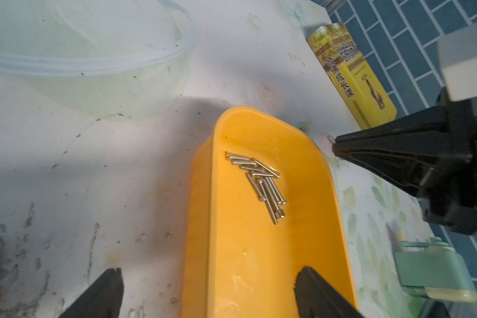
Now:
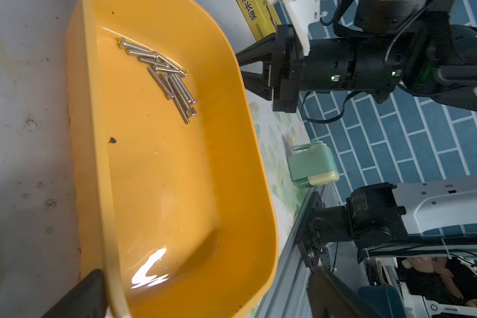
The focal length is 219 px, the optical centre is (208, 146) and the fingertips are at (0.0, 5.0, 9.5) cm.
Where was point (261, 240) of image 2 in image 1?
out of view
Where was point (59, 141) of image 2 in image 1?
[182, 249]
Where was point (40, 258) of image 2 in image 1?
out of view
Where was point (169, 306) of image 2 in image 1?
out of view
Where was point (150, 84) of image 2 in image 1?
[246, 188]
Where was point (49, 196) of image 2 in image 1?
[173, 295]
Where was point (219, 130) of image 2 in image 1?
[306, 236]
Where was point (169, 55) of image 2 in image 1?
[265, 160]
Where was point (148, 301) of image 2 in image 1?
out of view
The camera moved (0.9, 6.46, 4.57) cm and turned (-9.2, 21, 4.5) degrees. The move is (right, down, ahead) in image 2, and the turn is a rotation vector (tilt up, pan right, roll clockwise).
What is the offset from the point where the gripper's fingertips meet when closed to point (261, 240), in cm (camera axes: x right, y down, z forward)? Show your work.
Same point in image 1: out of view, so can't triangulate
Estimated depth ≈ 21.6 cm
Right of the camera ≈ 5.3 cm
Down from the camera ≈ 8.7 cm
Offset = (right, down, depth) - fingertips = (5.3, 8.7, 21.6) - (0.0, 5.0, 9.5) = (5.3, 3.7, 12.1) cm
Between the fingers? no
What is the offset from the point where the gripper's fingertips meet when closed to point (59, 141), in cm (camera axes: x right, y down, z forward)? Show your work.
Same point in image 1: (182, 249)
Lens distortion: small, but non-square pixels can throw off triangulation
Estimated depth ≈ 14.7 cm
Right of the camera = (x - centre x) · depth / focal length = (59 - 208) · 14.7 / 219 = -10.0 cm
Down from the camera = (y - centre y) · depth / focal length = (141 - 146) · 14.7 / 219 = -0.3 cm
Offset = (right, down, depth) - fingertips = (-10.0, -0.3, 14.7) - (0.0, 5.0, 9.5) = (-10.0, -5.3, 5.2) cm
Between the fingers? no
